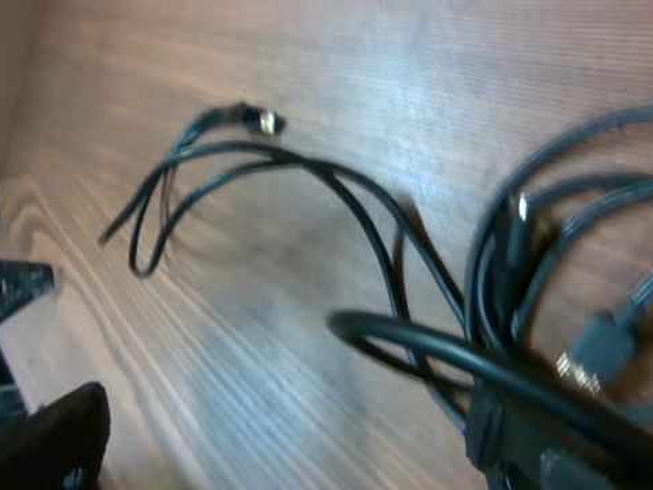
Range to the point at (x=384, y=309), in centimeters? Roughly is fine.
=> around 23 cm
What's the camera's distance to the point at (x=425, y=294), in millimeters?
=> around 214 mm
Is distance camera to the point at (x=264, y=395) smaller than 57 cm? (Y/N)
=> Y
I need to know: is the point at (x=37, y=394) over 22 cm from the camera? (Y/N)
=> Y
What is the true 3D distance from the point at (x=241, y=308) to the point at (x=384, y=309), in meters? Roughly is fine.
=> around 0.11 m
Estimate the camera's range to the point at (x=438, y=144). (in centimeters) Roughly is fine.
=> around 22 cm
